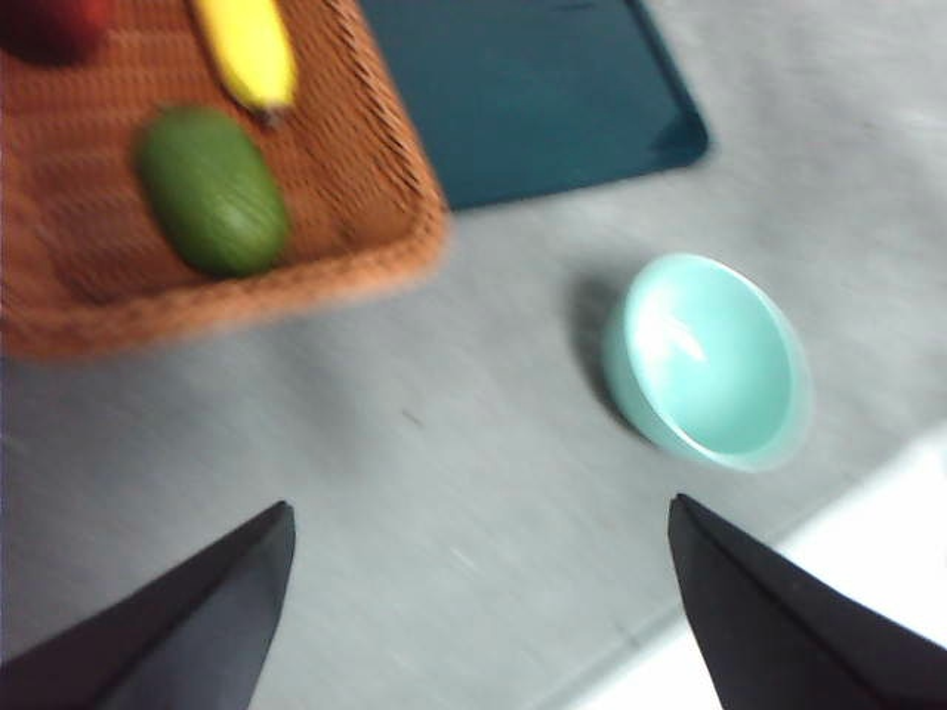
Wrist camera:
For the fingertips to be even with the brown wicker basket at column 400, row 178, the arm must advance 0.232 m.
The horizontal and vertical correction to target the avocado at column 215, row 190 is 0.111 m to the left and 0.038 m up.
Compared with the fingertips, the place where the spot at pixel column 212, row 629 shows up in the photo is lower.
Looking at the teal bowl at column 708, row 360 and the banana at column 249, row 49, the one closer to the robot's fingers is the banana.
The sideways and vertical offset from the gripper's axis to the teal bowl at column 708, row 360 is 0.144 m to the right and 0.085 m down.
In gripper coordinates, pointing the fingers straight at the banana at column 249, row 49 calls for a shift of 0.115 m to the left and 0.096 m up.
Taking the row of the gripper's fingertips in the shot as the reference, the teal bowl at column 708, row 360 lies above it.
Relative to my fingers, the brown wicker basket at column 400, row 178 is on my left.
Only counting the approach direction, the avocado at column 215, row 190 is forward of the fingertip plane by 0.178 m.
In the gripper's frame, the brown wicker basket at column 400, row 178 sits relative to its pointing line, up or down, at 0.038 m up.
